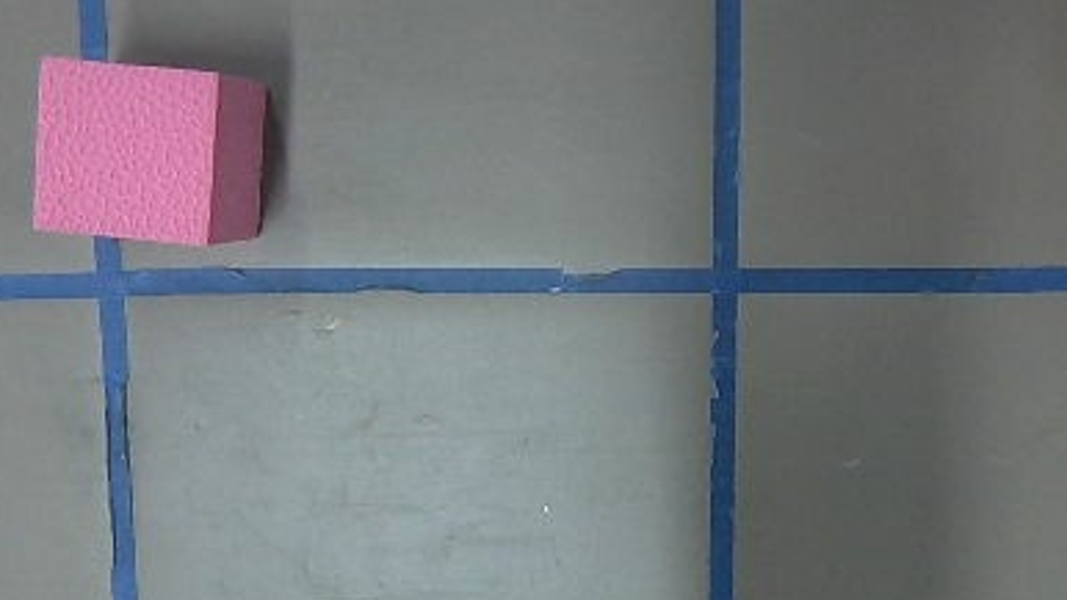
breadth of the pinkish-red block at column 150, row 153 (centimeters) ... 7.8
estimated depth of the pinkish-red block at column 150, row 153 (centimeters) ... 44.0
